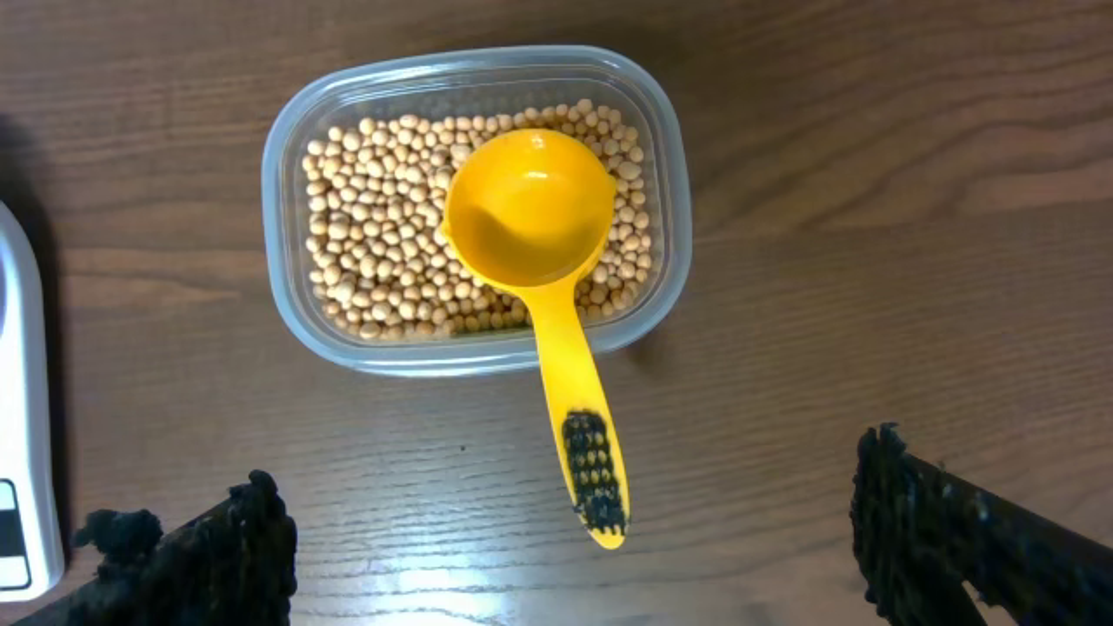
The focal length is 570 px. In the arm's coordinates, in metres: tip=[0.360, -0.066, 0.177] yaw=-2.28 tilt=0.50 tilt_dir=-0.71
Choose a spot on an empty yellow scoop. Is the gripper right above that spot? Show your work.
Empty yellow scoop: pixel (531, 209)
Spot straight below the gripper: (552, 428)
Error right in the picture ≈ -0.009 m
Error up in the picture ≈ 0.084 m
Picture right, in the arm's axes = (cos(yaw), sin(yaw)) = (cos(-2.28), sin(-2.28)) = (-0.651, -0.759)
Picture up, in the arm's axes = (-sin(yaw), cos(yaw)) = (0.759, -0.651)
Move = error right × picture right + error up × picture up = -0.009 × (-0.651, -0.759) + 0.084 × (0.759, -0.651) = (0.070, -0.048) m
Target = tip + move = (0.360, -0.066) + (0.070, -0.048) = (0.430, -0.114) m
Distance to move = √(0.070² + (-0.048)²) = 0.085 m
Lined up (within 0.02 m)? 0.085 ≥ 0.02, so no
